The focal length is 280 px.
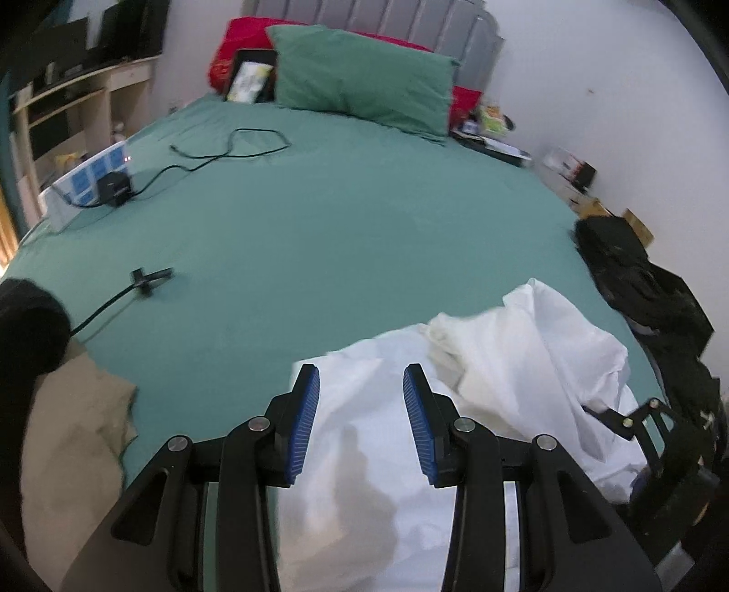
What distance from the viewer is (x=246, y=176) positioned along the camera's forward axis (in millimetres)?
393

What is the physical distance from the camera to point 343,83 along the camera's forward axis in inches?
28.60

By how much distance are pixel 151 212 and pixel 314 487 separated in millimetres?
372

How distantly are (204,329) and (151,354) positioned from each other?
54 mm

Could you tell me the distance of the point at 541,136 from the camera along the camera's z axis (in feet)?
5.057

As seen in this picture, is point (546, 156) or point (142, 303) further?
point (546, 156)

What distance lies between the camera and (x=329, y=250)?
31.3 cm

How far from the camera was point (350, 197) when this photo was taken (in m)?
0.411

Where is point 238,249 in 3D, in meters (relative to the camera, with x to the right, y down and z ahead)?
(-0.132, -0.052, 0.280)

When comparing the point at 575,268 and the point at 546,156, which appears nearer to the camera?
the point at 575,268

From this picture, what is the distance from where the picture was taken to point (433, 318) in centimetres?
28.0

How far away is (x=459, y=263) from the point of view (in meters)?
0.363

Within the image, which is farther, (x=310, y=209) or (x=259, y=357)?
(x=310, y=209)

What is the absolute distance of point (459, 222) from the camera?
448 millimetres

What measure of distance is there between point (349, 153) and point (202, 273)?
44.0 cm

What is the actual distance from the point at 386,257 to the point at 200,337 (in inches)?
8.71

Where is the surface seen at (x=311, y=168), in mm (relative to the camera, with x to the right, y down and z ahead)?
(-88, -229, 457)

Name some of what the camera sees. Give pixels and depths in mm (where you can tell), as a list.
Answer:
- beige cloth [77, 432]
- green pillow [364, 77]: 714 mm
- black cable [232, 151]
- large white garment [523, 345]
- blue-and-white box [91, 178]
- green bed sheet [318, 227]: 339 mm
